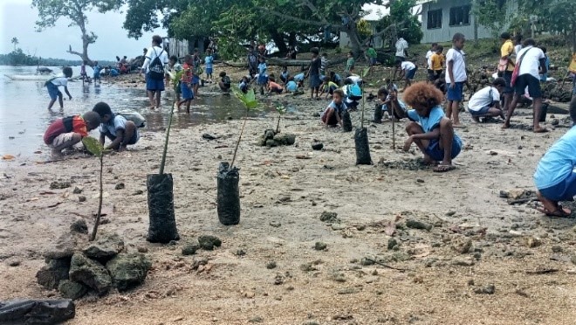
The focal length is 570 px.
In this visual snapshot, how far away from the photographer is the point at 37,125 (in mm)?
12484

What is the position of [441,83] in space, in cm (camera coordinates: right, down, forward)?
(382, -197, 1419)

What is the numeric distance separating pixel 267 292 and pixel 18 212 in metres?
2.92

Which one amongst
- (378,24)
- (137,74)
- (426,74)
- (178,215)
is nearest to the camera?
(178,215)

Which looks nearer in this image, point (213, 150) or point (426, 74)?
point (213, 150)

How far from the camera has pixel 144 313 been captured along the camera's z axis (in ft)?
10.3

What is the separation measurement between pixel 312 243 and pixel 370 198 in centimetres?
141

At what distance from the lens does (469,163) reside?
7.14 metres

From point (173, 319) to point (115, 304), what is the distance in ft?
1.44

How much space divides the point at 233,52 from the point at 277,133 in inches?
691

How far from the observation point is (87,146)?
411 centimetres

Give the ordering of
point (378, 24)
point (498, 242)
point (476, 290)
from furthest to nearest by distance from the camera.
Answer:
point (378, 24) > point (498, 242) > point (476, 290)

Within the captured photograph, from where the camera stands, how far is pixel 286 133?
10148 mm

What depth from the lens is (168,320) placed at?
9.91ft

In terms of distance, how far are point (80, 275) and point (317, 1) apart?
21.8m

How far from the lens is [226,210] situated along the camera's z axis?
462 centimetres

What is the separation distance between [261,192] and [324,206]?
2.79 ft

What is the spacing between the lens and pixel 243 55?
87.4ft

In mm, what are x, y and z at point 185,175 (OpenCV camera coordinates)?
(-1208, 149, 6691)

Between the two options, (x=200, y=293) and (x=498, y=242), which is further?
(x=498, y=242)

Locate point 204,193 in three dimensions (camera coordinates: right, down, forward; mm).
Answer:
(-845, 314, 5762)

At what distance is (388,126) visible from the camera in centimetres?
1098

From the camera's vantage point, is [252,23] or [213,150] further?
[252,23]
